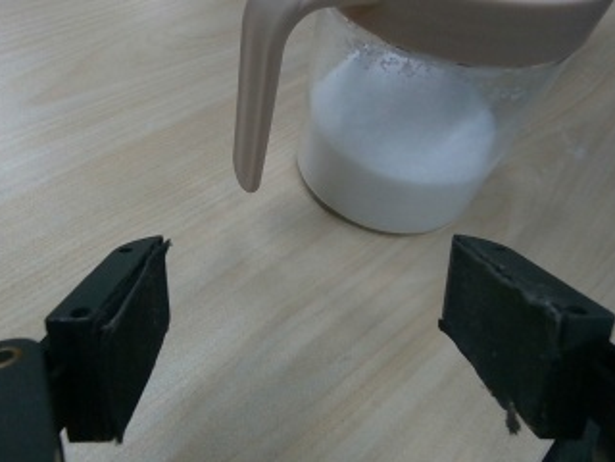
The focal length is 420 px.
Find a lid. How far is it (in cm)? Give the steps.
Location: (477, 33)
Edge pixels: (373, 33), (589, 33)
Span in the image = 589 − 373 = 216 px
Physical span ≈ 5.5 cm
Distance = focal length × physical span ÷ span in the image = 420 × 5.5 ÷ 216 = 10.7 cm
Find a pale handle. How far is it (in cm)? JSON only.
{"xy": [270, 27], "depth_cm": 10.2}
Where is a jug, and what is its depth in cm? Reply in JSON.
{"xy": [435, 70], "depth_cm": 11.0}
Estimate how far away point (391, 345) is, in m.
0.140
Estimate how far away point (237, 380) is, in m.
0.130
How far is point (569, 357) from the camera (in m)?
0.064
